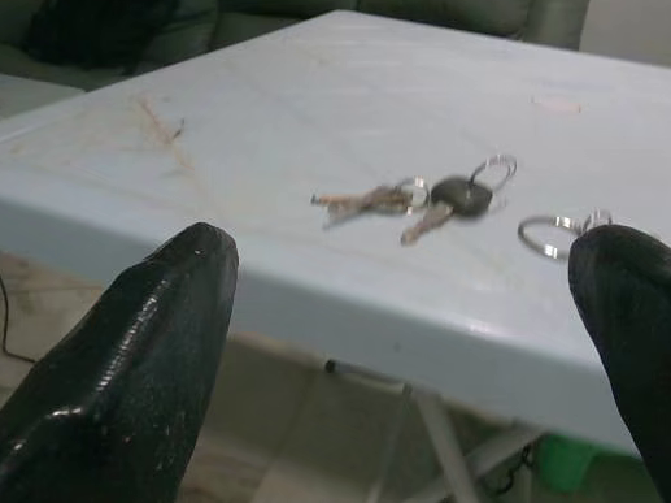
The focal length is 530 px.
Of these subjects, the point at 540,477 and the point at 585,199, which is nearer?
the point at 585,199

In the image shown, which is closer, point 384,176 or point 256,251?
point 256,251

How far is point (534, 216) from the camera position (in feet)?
0.985

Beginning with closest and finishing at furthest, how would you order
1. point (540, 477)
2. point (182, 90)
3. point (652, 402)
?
point (652, 402) → point (182, 90) → point (540, 477)

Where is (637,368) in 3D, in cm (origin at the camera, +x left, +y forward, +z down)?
(-4.6, 7.9, 1.8)

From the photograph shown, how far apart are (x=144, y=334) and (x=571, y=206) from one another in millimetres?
304

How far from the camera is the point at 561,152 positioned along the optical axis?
400mm

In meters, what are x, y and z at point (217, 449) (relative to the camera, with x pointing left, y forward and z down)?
(0.209, 0.969, 0.348)

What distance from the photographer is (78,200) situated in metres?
0.275

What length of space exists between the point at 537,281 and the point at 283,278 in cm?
11.9

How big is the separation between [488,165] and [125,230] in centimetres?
23.6

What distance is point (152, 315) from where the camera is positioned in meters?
0.069

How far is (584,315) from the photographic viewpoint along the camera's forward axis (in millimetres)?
98

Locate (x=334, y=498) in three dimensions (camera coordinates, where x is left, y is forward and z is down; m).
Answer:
(0.001, 0.905, 0.409)

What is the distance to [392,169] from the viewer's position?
1.125 ft

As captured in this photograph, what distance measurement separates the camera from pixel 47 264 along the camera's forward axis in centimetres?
27.2

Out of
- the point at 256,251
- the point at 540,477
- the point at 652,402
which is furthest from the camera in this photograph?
the point at 540,477

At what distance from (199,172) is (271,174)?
0.140 ft

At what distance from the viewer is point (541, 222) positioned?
296 mm

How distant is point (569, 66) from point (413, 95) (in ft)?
1.089

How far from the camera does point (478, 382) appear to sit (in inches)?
8.55

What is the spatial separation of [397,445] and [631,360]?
97.3 cm

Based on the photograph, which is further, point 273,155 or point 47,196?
point 273,155
